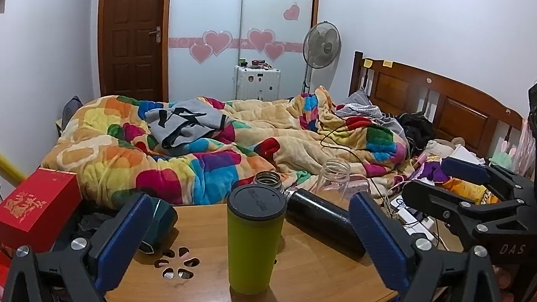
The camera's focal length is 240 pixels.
* **width of the dark lid at (257, 202) in scene:** 6.4 cm
